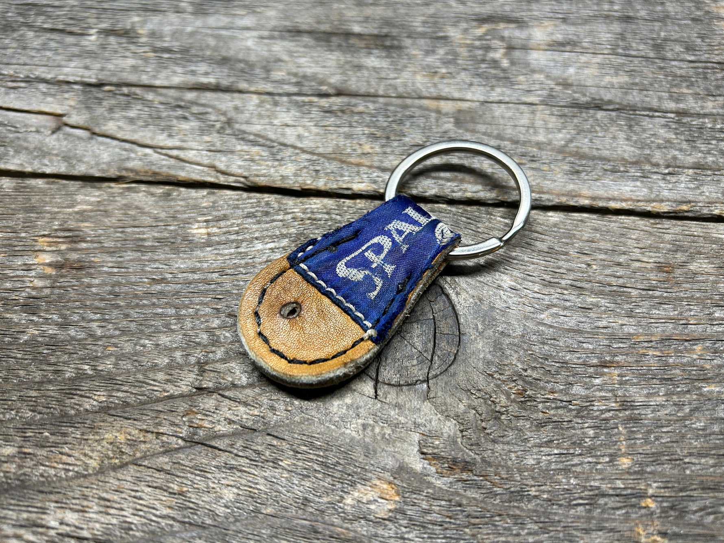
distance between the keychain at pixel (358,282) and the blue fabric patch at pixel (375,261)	0.7 centimetres
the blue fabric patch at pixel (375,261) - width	3.3 centimetres
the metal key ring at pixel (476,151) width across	3.0 centimetres
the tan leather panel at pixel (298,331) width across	2.9 centimetres
